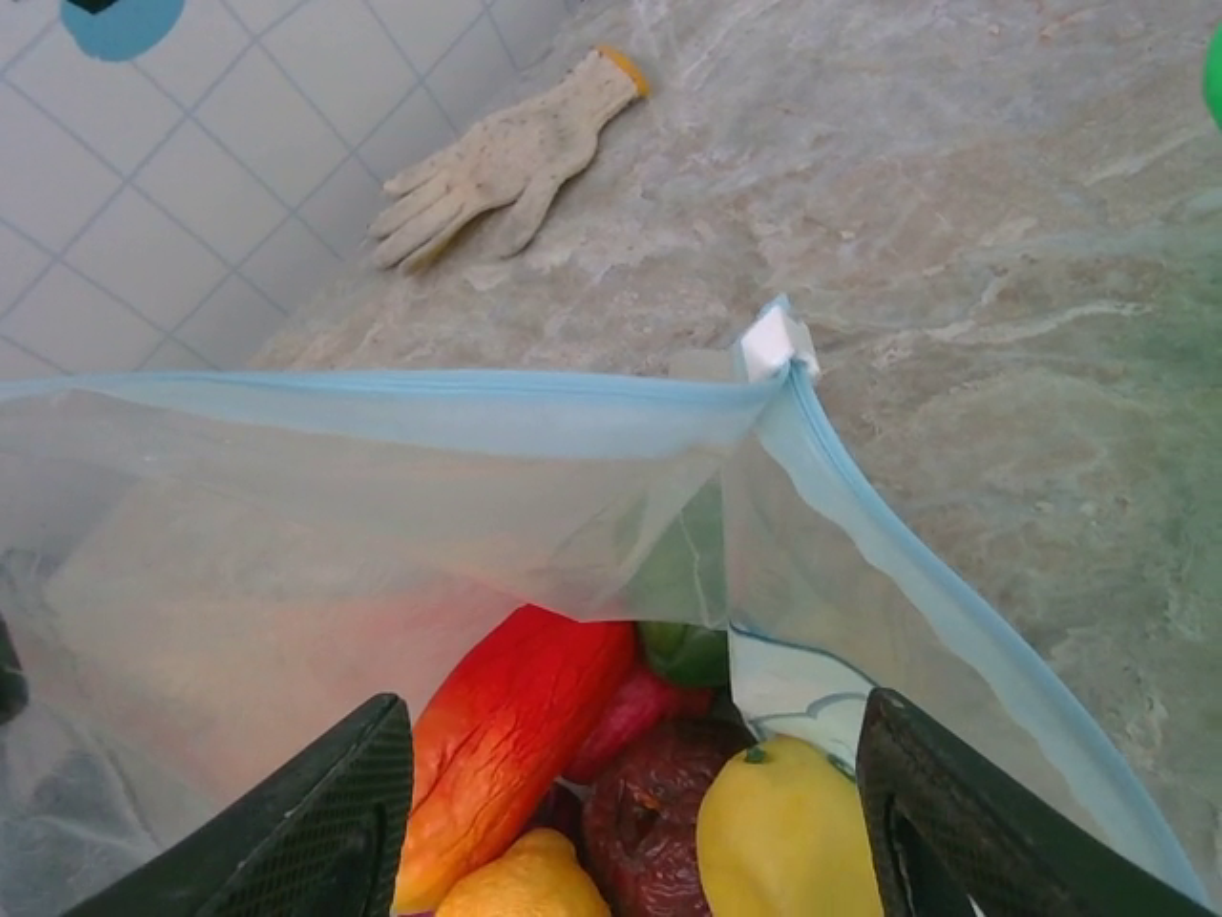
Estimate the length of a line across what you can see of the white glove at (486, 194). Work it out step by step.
Physical span ≈ 23.5 cm
Edges: (376, 265), (648, 91)
Span in the image = sqrt((648 - 376)^2 + (265 - 91)^2) = 323 px
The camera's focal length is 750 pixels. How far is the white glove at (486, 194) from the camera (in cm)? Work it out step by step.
Depth = focal length * physical span / span in the image = 750 * 23.5 / 323 = 54.6 cm
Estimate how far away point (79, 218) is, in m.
0.502
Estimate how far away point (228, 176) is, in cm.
55.6
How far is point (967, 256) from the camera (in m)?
0.378
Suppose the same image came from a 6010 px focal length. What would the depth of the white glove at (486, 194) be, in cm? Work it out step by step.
Depth = focal length * physical span / span in the image = 6010 * 23.5 / 323 = 437.3 cm
